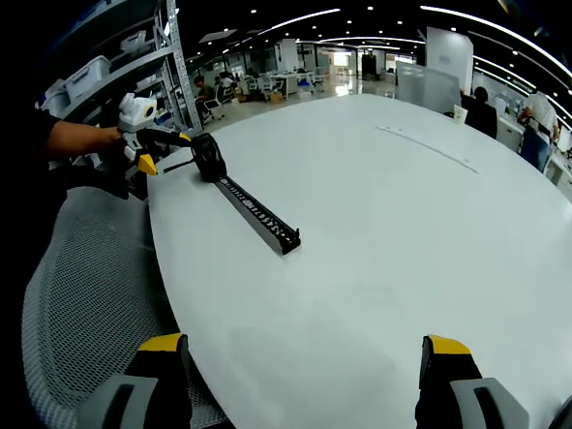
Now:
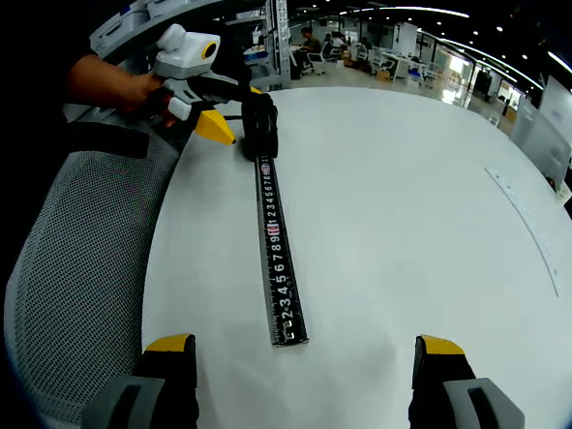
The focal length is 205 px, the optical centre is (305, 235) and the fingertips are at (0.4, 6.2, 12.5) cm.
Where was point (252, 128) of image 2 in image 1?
[201, 159]
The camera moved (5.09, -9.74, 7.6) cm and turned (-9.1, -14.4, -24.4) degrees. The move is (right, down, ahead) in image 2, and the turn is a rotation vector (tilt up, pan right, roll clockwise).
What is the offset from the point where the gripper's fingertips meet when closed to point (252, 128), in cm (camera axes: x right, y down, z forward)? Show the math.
Match in image 1: (201, 159)
Lens distortion: too large to triangulate
Depth: about 25.0 cm
Right of the camera: about -7.5 cm
Down from the camera: about -14.9 cm
From the fingertips = (right, down, depth) - fingertips = (-7.5, -14.9, 25.0) - (0.4, 6.2, 12.5) = (-7.9, -21.1, 12.5) cm
Between the fingers? no
